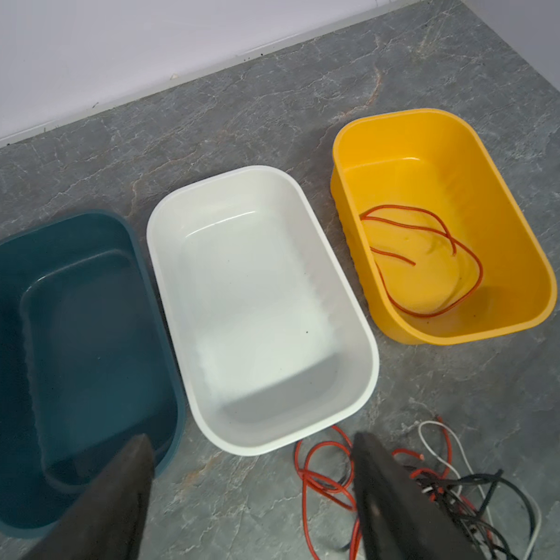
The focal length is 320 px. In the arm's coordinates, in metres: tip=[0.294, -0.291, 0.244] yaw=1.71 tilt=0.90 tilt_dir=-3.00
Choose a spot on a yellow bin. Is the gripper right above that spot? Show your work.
Yellow bin: at (410, 158)
Going straight down, the gripper lands at: (245, 440)
Error right in the picture ≈ 0.215 m
Error up in the picture ≈ 0.304 m
Picture right, in the arm's axes = (cos(yaw), sin(yaw)) = (cos(1.71), sin(1.71)) = (-0.139, 0.990)
Picture up, in the arm's axes = (-sin(yaw), cos(yaw)) = (-0.990, -0.139)
Move = error right · picture right + error up · picture up = 0.215 · (-0.139, 0.990) + 0.304 · (-0.990, -0.139) = (-0.331, 0.171) m
New position = tip + move = (0.294, -0.291) + (-0.331, 0.171) = (-0.037, -0.120) m
Length of the move = √((-0.331)² + 0.171²) = 0.373 m
Lined up (within 0.02 m)? 0.373 ≥ 0.02, so no
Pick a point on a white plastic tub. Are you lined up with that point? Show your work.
White plastic tub: at (273, 339)
Going straight down, the gripper lands at: (245, 440)
Error right in the picture ≈ 0.031 m
Error up in the picture ≈ 0.089 m
Picture right, in the arm's axes = (cos(yaw), sin(yaw)) = (cos(1.71), sin(1.71)) = (-0.139, 0.990)
Picture up, in the arm's axes = (-sin(yaw), cos(yaw)) = (-0.990, -0.139)
Move = error right · picture right + error up · picture up = 0.031 · (-0.139, 0.990) + 0.089 · (-0.990, -0.139) = (-0.092, 0.018) m
New position = tip + move = (0.294, -0.291) + (-0.092, 0.018) = (0.202, -0.273) m
Length of the move = √((-0.092)² + 0.018²) = 0.094 m
Lined up (within 0.02 m)? 0.094 ≥ 0.02, so no
